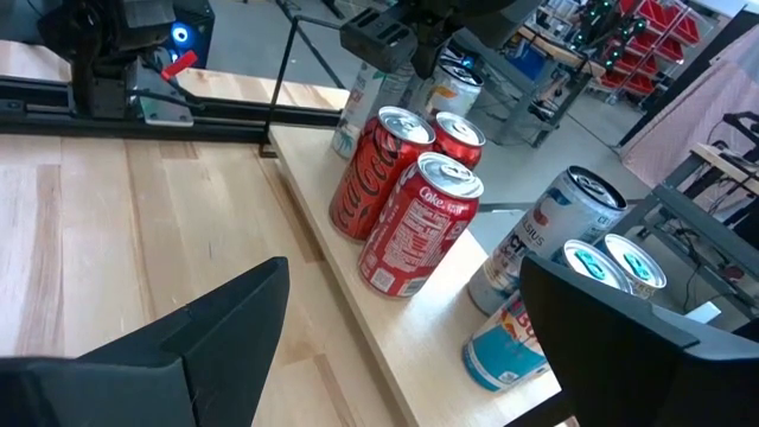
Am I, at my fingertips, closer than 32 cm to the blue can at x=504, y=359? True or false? true
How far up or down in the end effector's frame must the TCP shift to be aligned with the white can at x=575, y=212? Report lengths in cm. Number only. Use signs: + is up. -5.2
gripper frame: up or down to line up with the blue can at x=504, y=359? down
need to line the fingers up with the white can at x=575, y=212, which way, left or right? right
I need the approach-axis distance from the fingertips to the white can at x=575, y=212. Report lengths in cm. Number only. 18.5
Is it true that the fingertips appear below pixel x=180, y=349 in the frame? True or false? false
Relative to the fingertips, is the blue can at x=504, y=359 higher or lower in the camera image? lower
